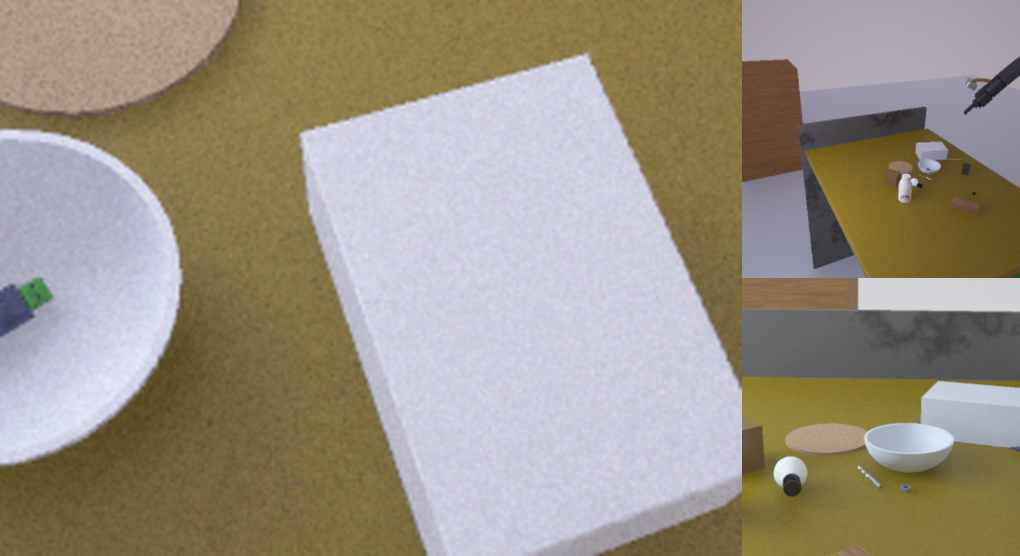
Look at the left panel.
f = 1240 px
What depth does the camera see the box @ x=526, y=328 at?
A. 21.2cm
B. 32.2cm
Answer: B
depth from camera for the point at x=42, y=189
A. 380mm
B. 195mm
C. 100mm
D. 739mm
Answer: A
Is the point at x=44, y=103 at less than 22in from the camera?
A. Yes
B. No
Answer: A
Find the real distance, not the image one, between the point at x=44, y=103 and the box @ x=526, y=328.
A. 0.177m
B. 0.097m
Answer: A
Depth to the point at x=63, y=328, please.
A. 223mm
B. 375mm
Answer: B
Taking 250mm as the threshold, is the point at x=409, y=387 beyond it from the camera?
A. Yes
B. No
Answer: A
